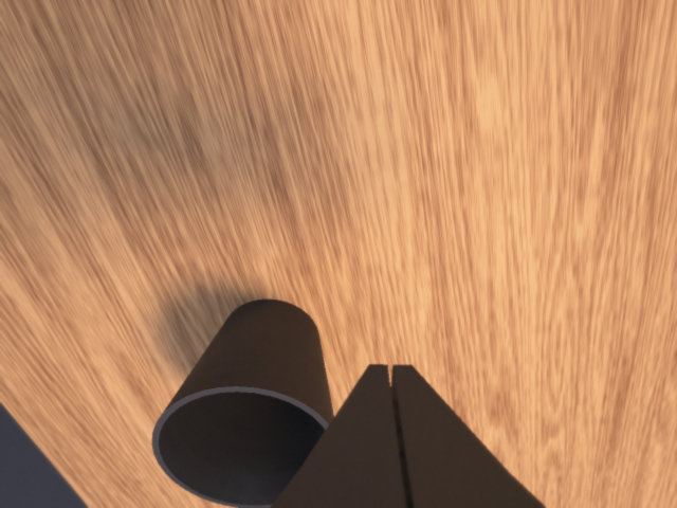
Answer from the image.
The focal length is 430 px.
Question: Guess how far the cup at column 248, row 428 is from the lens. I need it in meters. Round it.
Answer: 0.25 meters

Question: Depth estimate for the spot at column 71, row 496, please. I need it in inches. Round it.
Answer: 73 inches

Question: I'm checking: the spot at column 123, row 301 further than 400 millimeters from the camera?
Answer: Nope

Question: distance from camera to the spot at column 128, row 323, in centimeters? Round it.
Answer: 26 centimeters

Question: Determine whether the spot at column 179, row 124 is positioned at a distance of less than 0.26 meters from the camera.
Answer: Yep

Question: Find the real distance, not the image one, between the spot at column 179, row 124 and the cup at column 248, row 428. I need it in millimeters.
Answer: 168 millimeters

